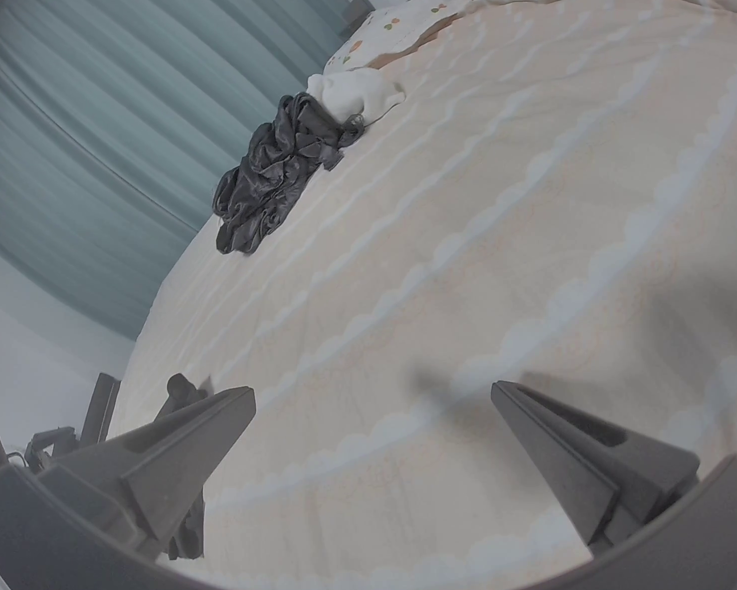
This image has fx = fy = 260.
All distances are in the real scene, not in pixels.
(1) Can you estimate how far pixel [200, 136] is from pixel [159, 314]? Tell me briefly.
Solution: Roughly 41.3 in.
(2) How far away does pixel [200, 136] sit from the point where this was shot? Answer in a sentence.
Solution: The depth is 46.7 in.
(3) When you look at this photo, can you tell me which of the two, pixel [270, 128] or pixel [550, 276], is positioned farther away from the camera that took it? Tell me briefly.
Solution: Pixel [270, 128], I'd say.
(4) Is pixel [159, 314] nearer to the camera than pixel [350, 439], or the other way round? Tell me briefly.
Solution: pixel [350, 439]
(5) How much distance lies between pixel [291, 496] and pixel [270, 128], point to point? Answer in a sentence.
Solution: They're about 21.2 in apart.
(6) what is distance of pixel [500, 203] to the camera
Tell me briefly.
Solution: Somewhere near 6.0 in.
